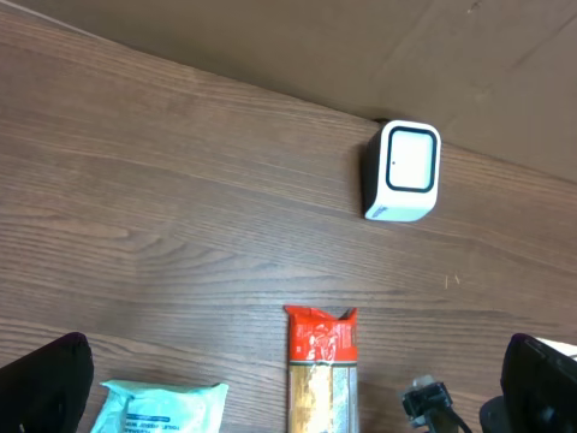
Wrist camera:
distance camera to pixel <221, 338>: 18 in
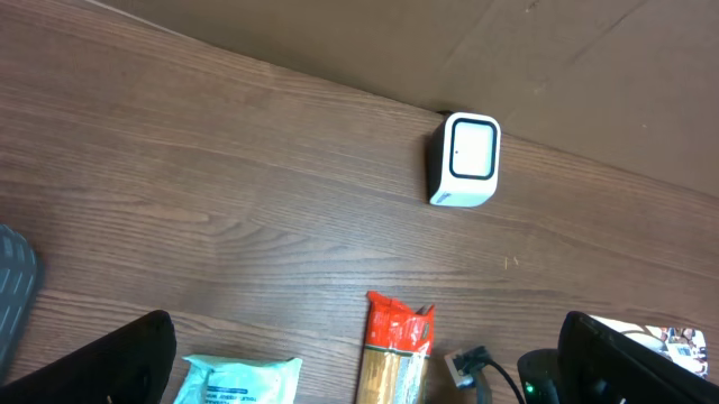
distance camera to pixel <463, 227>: 22 in
